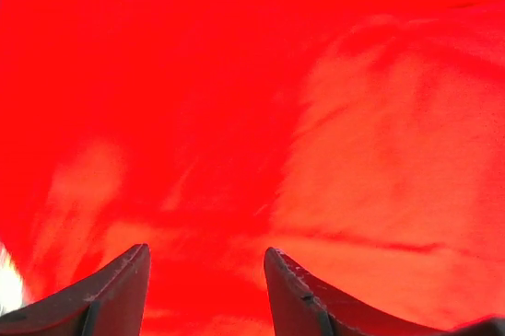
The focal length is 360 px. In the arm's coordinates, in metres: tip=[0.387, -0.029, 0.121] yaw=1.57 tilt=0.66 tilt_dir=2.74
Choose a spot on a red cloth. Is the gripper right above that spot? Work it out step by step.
Red cloth: at (213, 123)
Going straight down, the gripper lands at: (162, 194)
Error right in the picture ≈ 0.036 m
Error up in the picture ≈ 0.048 m
Picture right, in the arm's axes = (cos(yaw), sin(yaw)) = (cos(1.57), sin(1.57)) = (0.001, 1.000)
Picture up, in the arm's axes = (-sin(yaw), cos(yaw)) = (-1.000, 0.001)
Move = error right × picture right + error up × picture up = 0.036 × (0.001, 1.000) + 0.048 × (-1.000, 0.001) = (-0.048, 0.036) m
Target = tip + move = (0.387, -0.029) + (-0.048, 0.036) = (0.339, 0.007) m
Length of the move = √((-0.048)² + 0.036²) = 0.060 m
Lined up (within 0.02 m)? 0.060 ≥ 0.02, so no
